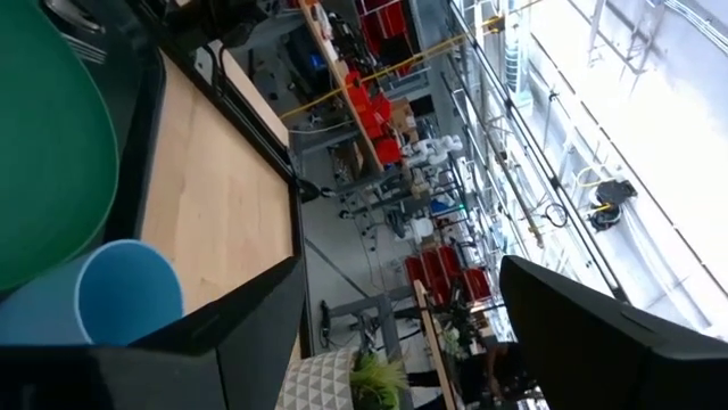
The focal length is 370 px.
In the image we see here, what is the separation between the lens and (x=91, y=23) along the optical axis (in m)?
0.391

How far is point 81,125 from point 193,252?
184 mm

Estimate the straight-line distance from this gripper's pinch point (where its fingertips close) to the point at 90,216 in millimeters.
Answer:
288

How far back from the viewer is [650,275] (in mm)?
3517

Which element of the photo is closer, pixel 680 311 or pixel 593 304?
pixel 593 304

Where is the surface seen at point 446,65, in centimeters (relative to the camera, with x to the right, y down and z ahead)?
(108.0, -186.1, 486.9)

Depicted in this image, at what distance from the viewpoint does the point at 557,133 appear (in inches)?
168.52

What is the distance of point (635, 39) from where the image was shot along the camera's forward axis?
117.88 inches

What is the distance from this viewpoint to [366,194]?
3996 millimetres

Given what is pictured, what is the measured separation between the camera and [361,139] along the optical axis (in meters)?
3.090

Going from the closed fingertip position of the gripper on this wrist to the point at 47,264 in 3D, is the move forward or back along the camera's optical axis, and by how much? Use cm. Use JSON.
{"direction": "forward", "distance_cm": 13.3}

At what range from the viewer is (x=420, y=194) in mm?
3737

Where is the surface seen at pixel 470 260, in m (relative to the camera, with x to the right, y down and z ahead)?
(1.289, 0.665, 4.502)

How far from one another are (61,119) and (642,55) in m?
3.830

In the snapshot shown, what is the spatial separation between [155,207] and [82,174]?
106mm

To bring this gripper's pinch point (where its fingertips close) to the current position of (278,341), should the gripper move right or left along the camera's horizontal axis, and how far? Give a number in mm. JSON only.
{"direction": "left", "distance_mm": 30}

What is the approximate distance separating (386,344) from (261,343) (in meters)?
2.767

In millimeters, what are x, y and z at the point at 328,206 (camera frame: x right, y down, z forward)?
(-372, 9, 3717)

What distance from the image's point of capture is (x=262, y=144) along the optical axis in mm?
693

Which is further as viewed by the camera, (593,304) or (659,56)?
(659,56)

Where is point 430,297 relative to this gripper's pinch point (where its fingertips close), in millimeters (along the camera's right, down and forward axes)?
(477, 666, 2633)

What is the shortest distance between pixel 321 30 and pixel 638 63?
8.665ft

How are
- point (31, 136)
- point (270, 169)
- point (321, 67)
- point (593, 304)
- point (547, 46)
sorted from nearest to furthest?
point (593, 304)
point (31, 136)
point (270, 169)
point (321, 67)
point (547, 46)

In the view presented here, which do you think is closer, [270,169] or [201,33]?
[201,33]

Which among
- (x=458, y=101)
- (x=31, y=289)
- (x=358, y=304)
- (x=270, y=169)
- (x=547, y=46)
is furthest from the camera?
(x=458, y=101)

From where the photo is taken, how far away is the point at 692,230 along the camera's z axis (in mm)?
3001

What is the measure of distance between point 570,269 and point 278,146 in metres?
4.328
